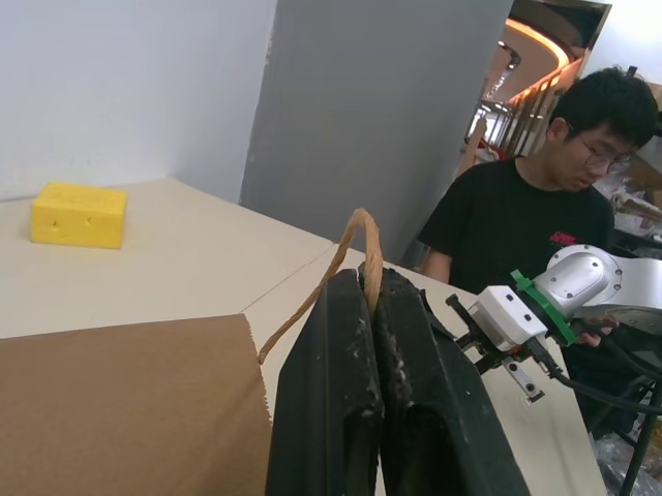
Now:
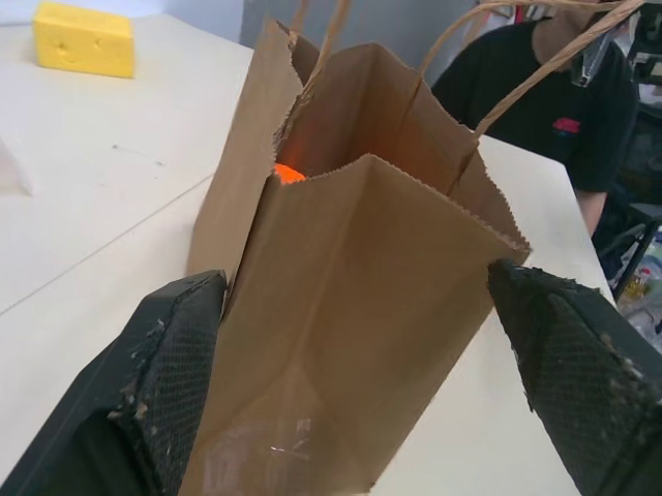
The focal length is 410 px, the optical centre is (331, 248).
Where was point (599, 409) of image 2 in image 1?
on the gripper
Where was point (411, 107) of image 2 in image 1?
hidden
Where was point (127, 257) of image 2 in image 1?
hidden
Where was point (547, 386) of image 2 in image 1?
on the gripper
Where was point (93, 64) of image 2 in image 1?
[82, 238]
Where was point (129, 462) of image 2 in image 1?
on the gripper
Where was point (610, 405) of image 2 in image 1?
on the gripper
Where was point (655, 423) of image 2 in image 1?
on the gripper
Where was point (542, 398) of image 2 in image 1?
on the gripper
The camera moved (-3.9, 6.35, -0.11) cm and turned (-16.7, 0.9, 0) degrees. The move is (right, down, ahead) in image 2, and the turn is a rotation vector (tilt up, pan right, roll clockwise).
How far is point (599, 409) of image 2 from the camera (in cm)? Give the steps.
In image 1: it moves with the camera, so can't triangulate
Depth ~ 6.3 cm
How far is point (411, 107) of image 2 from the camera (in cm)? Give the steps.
In image 1: hidden, so can't triangulate
Depth ~ 18.8 cm
